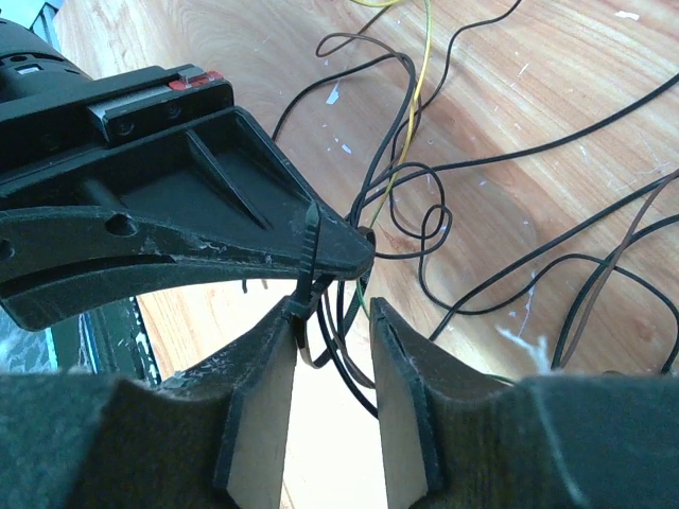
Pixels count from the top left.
In camera coordinates, the spot at (214, 387) has a depth of 7.0cm.
Seen from the camera, the spot at (430, 491) lies at a depth of 6.7cm.
The distance of the spot at (224, 34) from the spot at (152, 92) is about 24.4cm.
The spot at (330, 438) sits 22.5cm from the camera.
The spot at (462, 63) is at a depth of 22.8cm.
The spot at (152, 92) has a depth from the camera of 14.4cm.
The distance from the camera to the spot at (358, 70) is 26.5cm.
